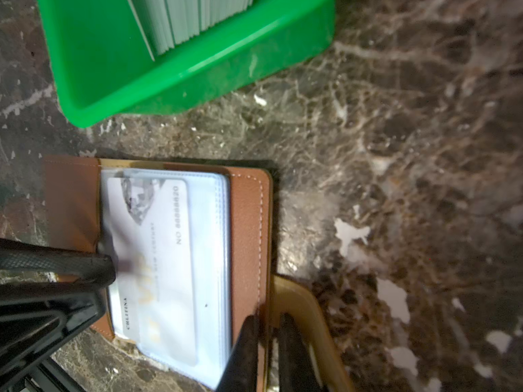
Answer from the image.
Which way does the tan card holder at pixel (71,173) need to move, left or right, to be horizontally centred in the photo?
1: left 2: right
2

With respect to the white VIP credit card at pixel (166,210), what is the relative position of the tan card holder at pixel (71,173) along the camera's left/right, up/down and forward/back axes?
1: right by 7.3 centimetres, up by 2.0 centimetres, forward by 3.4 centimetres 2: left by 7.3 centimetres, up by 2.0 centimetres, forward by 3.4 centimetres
2

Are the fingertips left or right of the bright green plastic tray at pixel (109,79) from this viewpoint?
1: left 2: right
2

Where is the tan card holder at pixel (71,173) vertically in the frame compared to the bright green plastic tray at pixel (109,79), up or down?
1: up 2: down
2

